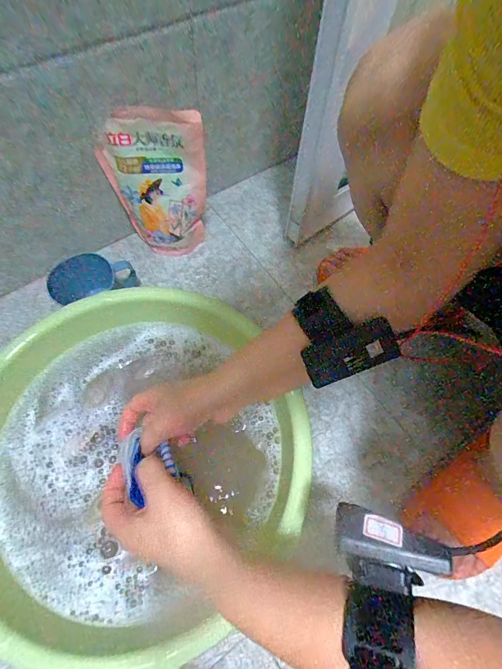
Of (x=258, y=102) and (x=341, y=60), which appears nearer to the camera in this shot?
(x=341, y=60)

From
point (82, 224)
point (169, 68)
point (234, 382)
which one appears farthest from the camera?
point (82, 224)

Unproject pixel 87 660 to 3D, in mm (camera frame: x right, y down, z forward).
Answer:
(-130, 259, 272)

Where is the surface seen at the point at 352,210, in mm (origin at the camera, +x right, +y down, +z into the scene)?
(178, -217, 602)

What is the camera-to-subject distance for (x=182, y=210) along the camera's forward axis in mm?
520

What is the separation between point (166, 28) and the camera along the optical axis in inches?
12.76

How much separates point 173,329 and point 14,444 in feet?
0.714

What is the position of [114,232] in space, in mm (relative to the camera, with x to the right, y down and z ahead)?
(-233, -175, 586)

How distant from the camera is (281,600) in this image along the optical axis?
0.205 metres

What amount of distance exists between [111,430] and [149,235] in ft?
1.023

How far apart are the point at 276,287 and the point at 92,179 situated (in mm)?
317

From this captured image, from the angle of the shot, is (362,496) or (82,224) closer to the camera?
(362,496)

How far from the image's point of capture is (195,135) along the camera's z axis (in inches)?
17.29

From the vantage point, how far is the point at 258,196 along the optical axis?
647 mm

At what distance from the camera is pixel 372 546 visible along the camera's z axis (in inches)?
8.68

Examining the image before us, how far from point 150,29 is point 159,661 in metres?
0.536

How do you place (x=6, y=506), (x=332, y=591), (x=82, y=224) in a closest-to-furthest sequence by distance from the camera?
(x=332, y=591) < (x=6, y=506) < (x=82, y=224)

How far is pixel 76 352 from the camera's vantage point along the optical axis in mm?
429

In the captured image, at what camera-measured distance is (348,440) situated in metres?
0.476

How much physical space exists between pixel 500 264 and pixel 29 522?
49.2 cm

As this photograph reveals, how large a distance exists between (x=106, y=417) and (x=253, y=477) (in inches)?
7.20

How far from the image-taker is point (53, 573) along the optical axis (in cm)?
33.5
